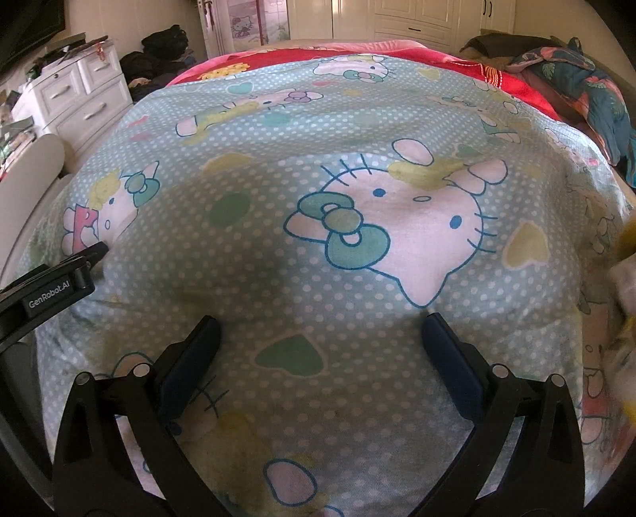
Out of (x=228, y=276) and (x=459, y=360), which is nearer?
(x=459, y=360)

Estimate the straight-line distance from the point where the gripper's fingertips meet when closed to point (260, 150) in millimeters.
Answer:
107

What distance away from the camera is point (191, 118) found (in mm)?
180

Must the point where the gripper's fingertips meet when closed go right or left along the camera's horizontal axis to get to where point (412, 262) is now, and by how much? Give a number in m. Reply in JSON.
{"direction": "right", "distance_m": 0.039}

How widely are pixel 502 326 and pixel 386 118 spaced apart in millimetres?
168

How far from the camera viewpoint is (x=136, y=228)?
0.376 ft

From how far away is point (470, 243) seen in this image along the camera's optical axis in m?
0.10

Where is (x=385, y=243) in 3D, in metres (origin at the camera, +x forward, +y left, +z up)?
(0.104, -0.029, 0.004)

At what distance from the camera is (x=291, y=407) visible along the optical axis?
2.78 inches

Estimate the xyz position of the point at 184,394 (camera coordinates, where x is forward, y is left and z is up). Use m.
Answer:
(0.064, 0.045, -0.048)

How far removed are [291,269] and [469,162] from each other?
0.13 m

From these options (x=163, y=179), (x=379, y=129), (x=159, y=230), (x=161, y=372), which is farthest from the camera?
(x=379, y=129)

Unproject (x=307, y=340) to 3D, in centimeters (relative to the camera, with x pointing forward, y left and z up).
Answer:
(8.6, 0.4, -3.2)

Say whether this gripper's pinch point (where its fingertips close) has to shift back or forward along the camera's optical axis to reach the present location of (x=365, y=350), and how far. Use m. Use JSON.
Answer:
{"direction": "back", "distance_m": 0.045}

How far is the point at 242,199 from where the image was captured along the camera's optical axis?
0.11 metres

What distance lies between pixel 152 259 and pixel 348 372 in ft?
0.35

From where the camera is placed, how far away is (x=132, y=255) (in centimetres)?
10.6

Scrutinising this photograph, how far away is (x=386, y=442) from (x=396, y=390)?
0.02 m

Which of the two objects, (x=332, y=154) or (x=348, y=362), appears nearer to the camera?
(x=348, y=362)

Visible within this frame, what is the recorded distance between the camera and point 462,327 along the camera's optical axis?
0.277ft

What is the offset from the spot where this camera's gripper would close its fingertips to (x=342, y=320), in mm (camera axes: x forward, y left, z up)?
(-39, -8, 11)

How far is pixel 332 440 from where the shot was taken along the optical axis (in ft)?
0.21

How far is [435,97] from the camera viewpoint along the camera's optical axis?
217 mm

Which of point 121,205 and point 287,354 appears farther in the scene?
point 121,205

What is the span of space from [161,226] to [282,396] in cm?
10.4

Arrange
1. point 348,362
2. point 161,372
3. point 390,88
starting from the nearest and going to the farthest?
point 161,372, point 348,362, point 390,88

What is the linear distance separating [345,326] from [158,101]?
0.32 meters
